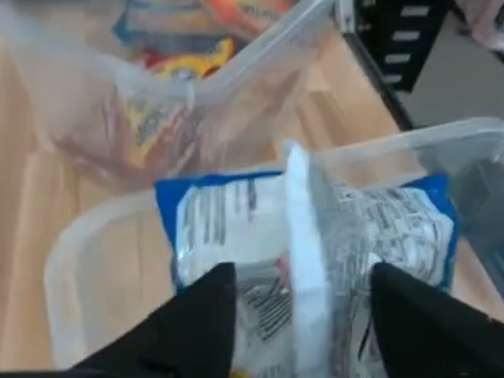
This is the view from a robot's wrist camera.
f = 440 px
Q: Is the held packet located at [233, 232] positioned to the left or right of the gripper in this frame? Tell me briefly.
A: Easy: left.
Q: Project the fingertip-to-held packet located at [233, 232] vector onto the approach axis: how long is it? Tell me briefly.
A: That'd be 0.010 m.
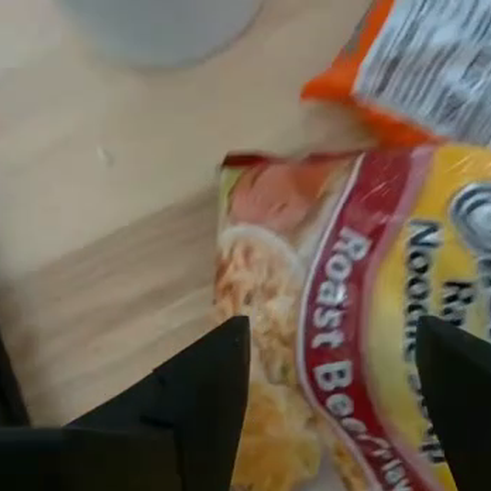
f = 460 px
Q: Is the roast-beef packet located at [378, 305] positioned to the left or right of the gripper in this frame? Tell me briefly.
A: Easy: right.
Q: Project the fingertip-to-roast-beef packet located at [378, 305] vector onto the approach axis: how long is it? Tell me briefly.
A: That'd be 0.019 m.
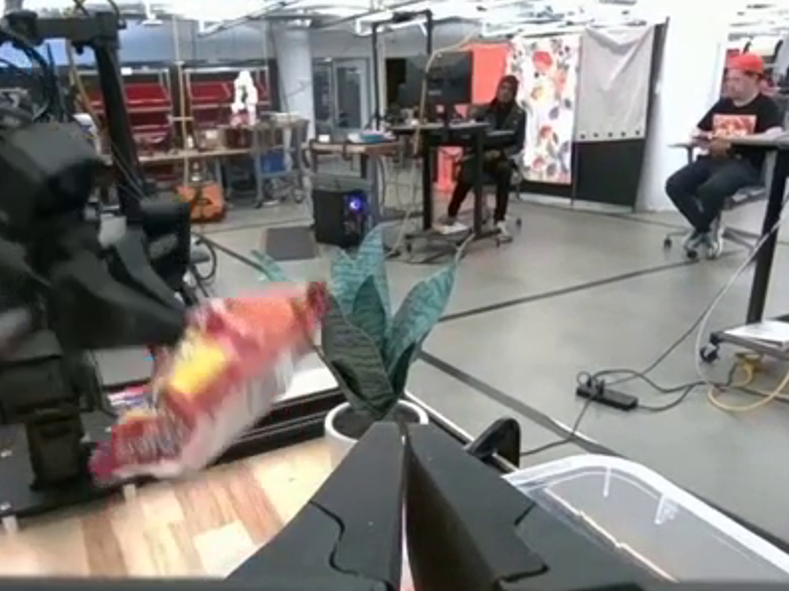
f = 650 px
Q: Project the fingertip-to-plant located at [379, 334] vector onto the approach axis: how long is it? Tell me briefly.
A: That'd be 0.428 m.
